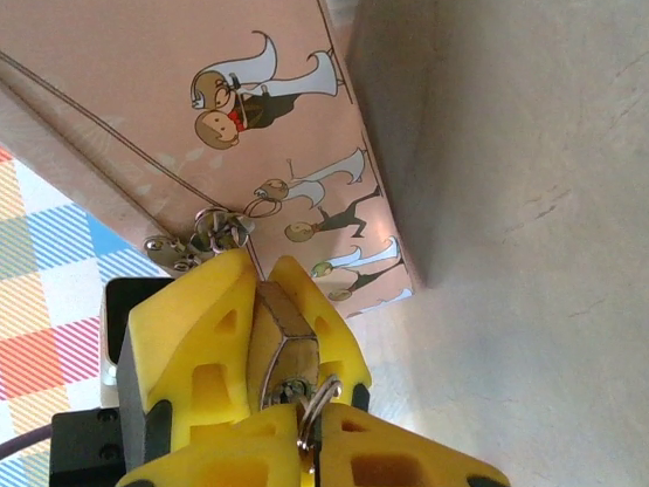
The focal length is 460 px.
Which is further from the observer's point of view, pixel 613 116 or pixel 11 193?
pixel 11 193

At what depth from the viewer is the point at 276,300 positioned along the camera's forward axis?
106mm

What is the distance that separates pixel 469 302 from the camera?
18.8 cm

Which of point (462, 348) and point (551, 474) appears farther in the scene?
point (462, 348)

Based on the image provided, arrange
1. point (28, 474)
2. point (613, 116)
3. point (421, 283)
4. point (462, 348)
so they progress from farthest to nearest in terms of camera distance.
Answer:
point (28, 474) → point (421, 283) → point (462, 348) → point (613, 116)

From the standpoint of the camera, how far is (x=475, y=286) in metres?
0.179

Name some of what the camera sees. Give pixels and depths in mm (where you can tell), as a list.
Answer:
- pink cartoon-printed tin box (167, 68)
- tiny brass-gold padlock (284, 342): 94 mm

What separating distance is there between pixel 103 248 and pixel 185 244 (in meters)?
0.605

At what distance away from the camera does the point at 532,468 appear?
166 millimetres

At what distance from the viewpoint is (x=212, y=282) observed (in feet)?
0.346

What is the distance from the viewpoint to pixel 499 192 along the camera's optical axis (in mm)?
143

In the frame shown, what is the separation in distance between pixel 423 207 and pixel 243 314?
13.2 centimetres

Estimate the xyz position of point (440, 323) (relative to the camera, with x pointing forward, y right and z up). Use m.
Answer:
(0.230, 0.057, -0.040)

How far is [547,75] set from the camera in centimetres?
10.9

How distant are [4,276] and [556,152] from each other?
0.765 metres

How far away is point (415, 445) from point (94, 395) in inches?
27.98

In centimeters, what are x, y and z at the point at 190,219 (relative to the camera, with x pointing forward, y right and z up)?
(13.6, -4.0, 0.7)

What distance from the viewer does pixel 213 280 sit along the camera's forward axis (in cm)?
10.6
